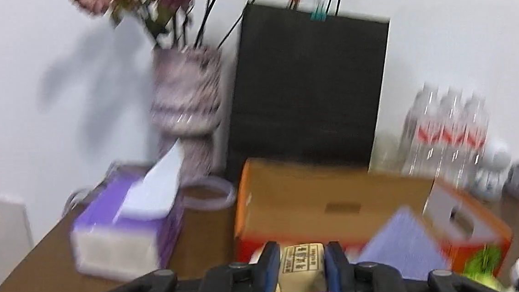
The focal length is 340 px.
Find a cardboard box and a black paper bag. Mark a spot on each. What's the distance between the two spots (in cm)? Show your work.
Cardboard box: pixel (289, 205), depth ≈ 55.7 cm
Black paper bag: pixel (307, 78), depth ≈ 57.4 cm
Difference across the image ≈ 21.5 cm
Depth difference = 57.4 - 55.7 = 1.7 cm
Total distance = √(difference across the image² + depth difference²) = √(21.5² + 1.7²) = 21.6 cm
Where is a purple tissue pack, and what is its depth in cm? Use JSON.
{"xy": [111, 246], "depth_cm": 30.8}
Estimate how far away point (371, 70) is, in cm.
56.9
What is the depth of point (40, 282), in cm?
28.1
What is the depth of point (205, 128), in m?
0.583
